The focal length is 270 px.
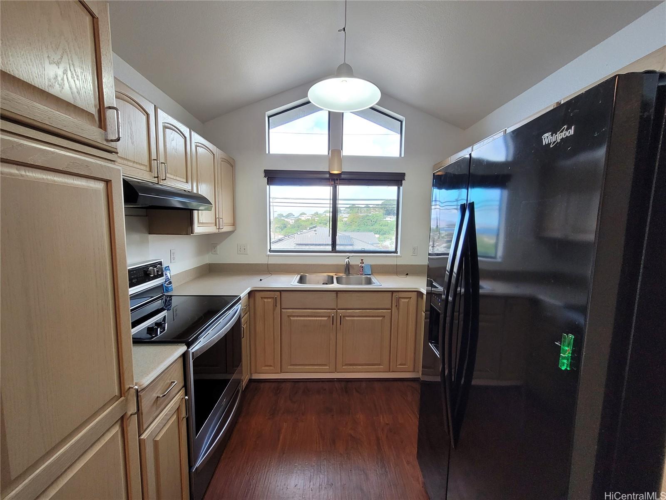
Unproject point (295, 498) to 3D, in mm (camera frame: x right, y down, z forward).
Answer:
(-202, 1330, 1438)

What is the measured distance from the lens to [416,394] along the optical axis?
2340 millimetres

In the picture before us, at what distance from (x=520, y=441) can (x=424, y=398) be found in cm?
75

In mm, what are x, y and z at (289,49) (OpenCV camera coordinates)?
(-337, -1569, 2102)

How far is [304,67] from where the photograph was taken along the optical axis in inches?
96.4

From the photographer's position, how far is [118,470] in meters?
0.80

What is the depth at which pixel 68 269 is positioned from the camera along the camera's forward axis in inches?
24.8

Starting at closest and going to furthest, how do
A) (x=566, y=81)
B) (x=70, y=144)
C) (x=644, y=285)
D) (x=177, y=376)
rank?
(x=644, y=285)
(x=70, y=144)
(x=177, y=376)
(x=566, y=81)

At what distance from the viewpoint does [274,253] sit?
3002 millimetres

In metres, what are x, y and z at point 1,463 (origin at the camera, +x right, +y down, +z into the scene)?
(-0.60, 0.39, 0.49)

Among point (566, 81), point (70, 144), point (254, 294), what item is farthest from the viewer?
point (254, 294)

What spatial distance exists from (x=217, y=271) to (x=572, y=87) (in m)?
3.26

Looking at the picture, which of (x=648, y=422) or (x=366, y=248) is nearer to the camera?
(x=648, y=422)

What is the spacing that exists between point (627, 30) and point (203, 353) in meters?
2.68

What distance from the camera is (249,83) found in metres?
2.40

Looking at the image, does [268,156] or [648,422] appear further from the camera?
[268,156]

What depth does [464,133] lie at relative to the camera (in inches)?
114

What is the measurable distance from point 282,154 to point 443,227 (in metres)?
2.17

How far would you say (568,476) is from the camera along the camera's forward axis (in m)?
0.58

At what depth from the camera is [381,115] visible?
298 cm

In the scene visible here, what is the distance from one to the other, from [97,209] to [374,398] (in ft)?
7.55

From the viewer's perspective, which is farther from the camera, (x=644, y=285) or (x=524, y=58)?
(x=524, y=58)

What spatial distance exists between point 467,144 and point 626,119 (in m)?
2.68
